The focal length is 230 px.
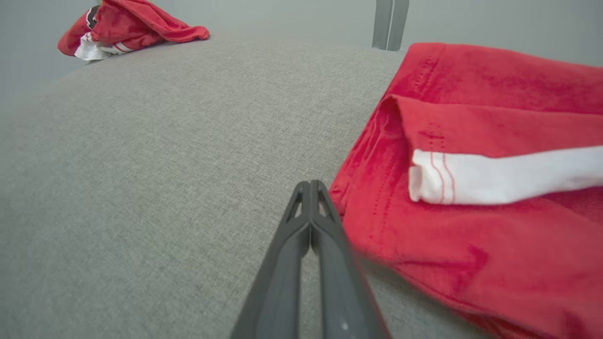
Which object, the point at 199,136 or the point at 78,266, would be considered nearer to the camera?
the point at 78,266

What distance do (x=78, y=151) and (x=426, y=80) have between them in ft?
0.99

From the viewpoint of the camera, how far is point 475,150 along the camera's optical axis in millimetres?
101

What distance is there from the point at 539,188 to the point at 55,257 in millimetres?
279

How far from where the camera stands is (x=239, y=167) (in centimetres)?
17.4

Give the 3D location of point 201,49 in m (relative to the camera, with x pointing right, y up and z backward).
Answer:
(-0.153, 0.187, -0.354)

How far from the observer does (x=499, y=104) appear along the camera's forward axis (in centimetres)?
11.8

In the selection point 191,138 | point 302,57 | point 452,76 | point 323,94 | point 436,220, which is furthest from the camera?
point 302,57

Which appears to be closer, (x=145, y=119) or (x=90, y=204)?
(x=90, y=204)

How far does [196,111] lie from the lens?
23.0 cm

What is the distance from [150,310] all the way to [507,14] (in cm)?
71.0

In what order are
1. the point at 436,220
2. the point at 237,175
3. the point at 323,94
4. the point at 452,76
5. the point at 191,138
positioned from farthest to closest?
the point at 323,94, the point at 191,138, the point at 237,175, the point at 452,76, the point at 436,220

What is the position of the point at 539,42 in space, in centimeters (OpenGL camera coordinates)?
(48.9, 26.3, -44.6)

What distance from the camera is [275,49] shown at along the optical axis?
32.9 cm

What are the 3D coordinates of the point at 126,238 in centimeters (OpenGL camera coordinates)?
(-11.5, -4.6, -15.0)

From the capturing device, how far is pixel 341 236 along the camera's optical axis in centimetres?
7.2

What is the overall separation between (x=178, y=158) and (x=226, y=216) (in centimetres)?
7.7

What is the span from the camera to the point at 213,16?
788mm

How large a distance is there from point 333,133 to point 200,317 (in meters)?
0.15

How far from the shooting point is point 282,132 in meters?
0.19

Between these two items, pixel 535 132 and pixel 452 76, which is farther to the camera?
pixel 452 76

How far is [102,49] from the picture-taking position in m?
0.40

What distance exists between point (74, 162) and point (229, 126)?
0.492ft
